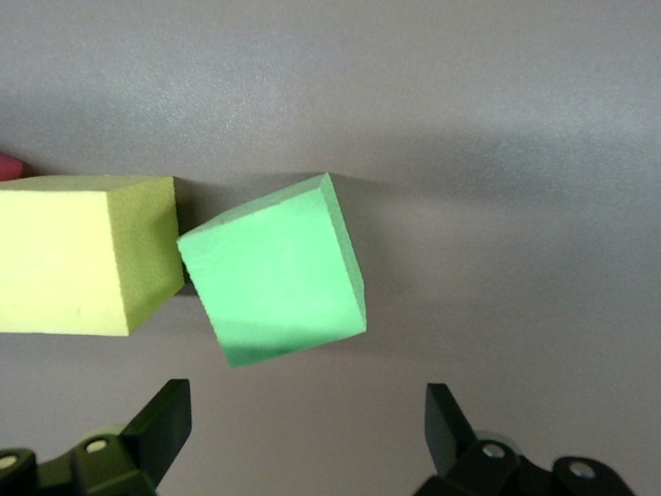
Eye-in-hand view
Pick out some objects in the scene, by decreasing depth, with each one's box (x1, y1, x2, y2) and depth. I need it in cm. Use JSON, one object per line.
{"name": "red object", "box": [0, 153, 24, 182], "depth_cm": 19.7}
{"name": "yellow foam block", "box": [0, 176, 184, 336], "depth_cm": 15.5}
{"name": "green foam cube", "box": [178, 174, 367, 367], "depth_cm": 15.5}

